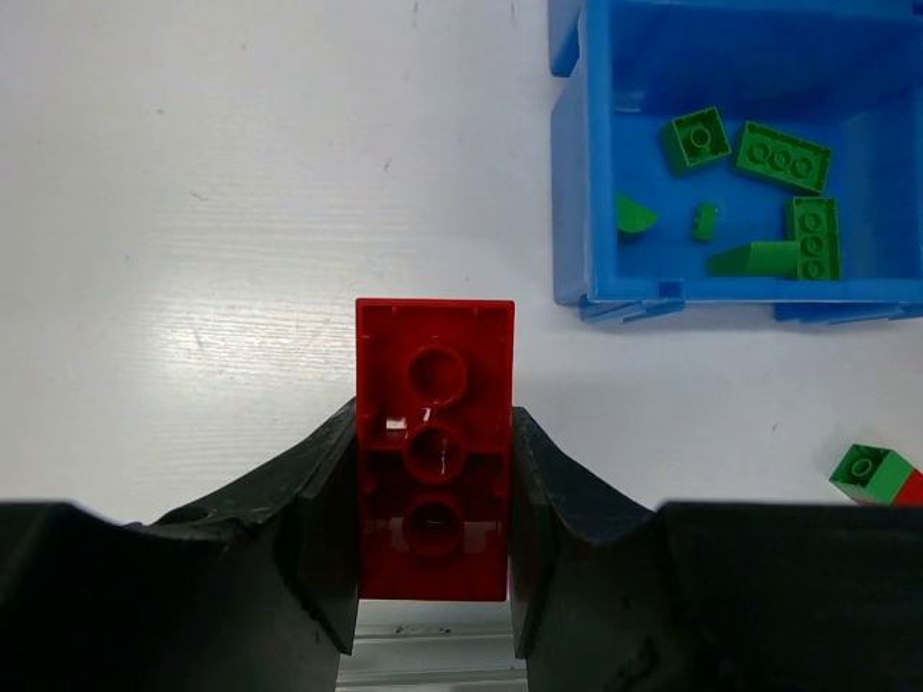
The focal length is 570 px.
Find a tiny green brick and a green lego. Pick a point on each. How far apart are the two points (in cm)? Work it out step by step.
Tiny green brick: at (707, 215), depth ≈ 36.5 cm
Green lego: at (776, 157), depth ≈ 37.5 cm
Gap across the image ≈ 6.6 cm
Depth gap = 37.5 - 36.5 = 1.0 cm
Straight-line distance = sqrt(gap across the image^2 + depth gap^2) = sqrt(6.6^2 + 1.0^2) = 6.7 cm
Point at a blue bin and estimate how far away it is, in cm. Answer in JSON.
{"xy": [822, 71], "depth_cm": 32.1}
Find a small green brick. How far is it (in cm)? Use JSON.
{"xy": [870, 475], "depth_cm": 35.3}
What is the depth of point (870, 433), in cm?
38.3
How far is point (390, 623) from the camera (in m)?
0.347
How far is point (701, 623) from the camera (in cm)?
3.7
